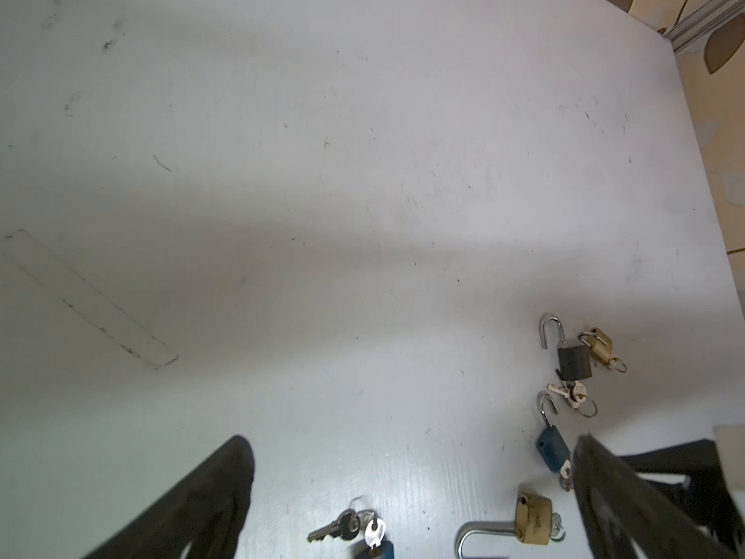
Keeping the key seen at (343, 528) visible while masking the padlock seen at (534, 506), from which side of the image should a card slide in: right or left? -> right
Knock the padlock into the key seen at (343, 528): which way does the key seen at (343, 528) go on camera, left or right? -> left
